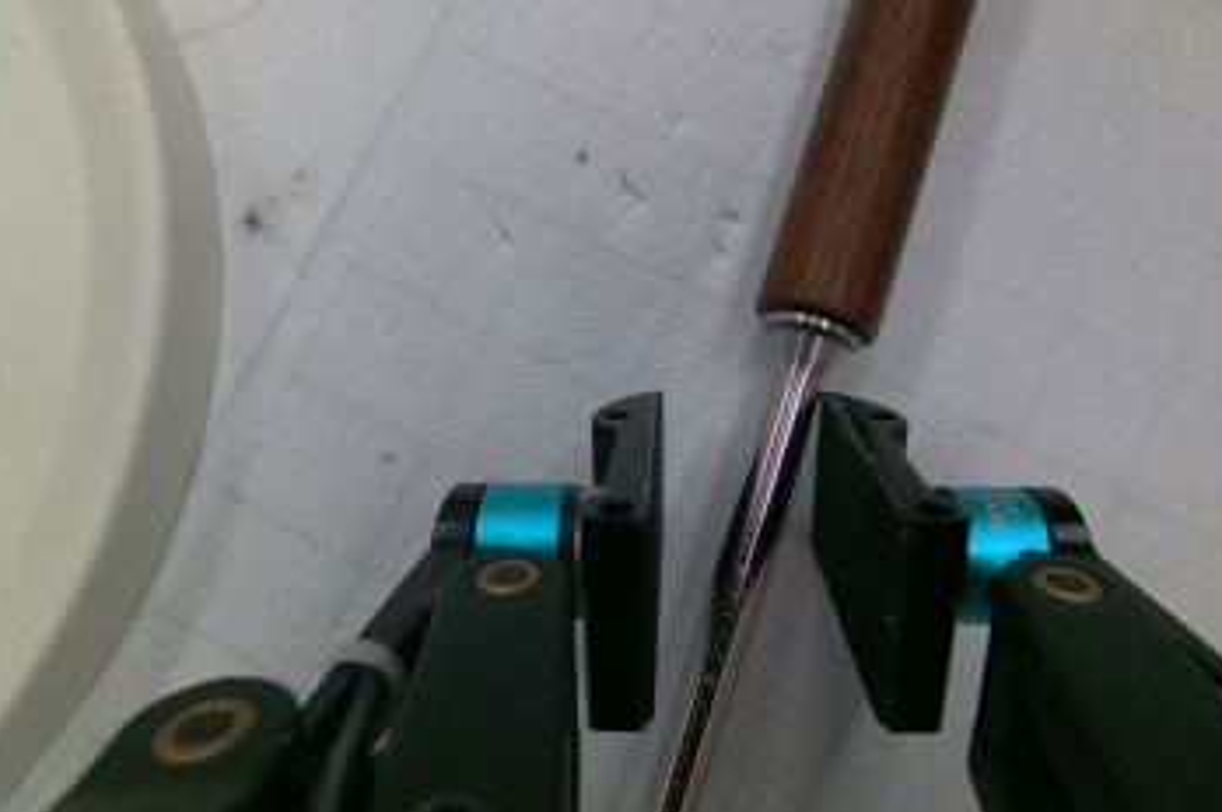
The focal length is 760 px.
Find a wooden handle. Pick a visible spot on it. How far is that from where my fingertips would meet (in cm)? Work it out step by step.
Where the fingertips would meet: at (733, 470), depth ≈ 11.4 cm
Wooden handle: at (852, 201), depth ≈ 10.2 cm
Forward = object depth − fingertip depth = 10.2 − 11.4 = -1.2 cm
Right of the fingertips ≈ 1.5 cm
Down from the fingertips ≈ -3.7 cm
Distance = √(forward² + right² + down²) = √((-1.2)² + 1.5² + (-3.7)²) = 4.2 cm
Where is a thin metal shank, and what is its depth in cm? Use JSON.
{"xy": [814, 344], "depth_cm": 10.2}
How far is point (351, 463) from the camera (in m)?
0.113
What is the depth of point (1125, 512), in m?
0.111
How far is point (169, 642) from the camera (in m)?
0.110
